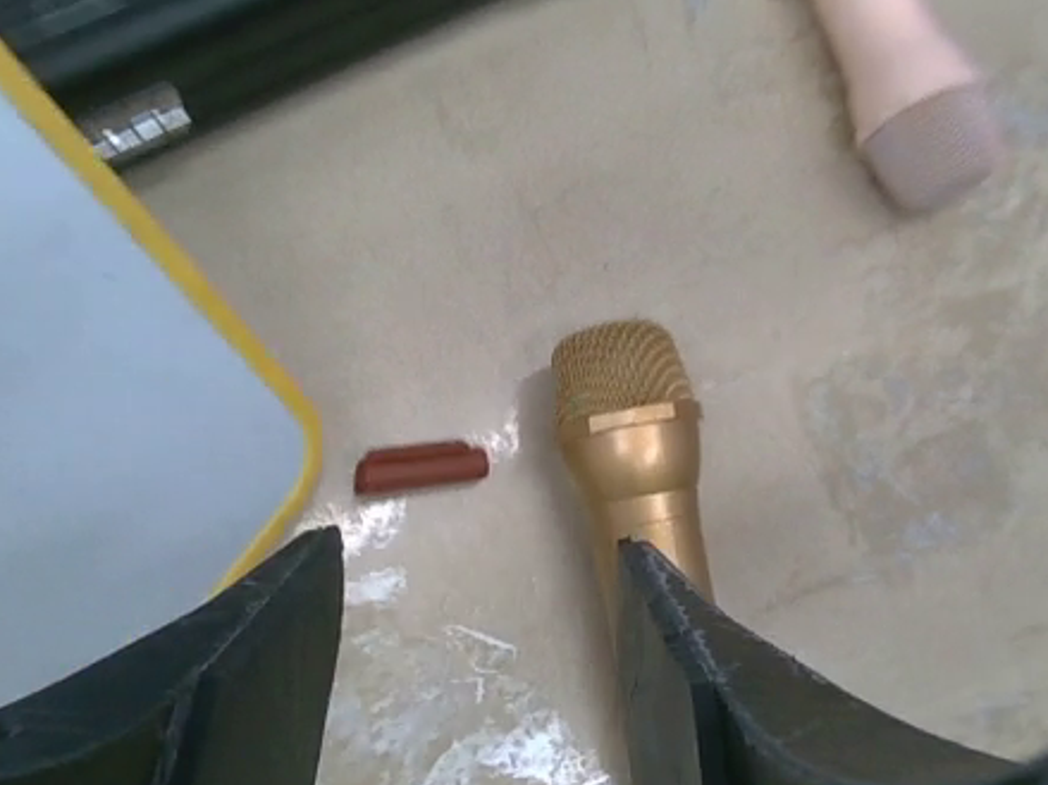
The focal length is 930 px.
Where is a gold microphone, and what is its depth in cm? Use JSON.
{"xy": [626, 409], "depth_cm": 27.6}
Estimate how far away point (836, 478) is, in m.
0.337
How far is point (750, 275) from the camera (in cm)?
34.9
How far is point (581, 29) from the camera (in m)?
0.359
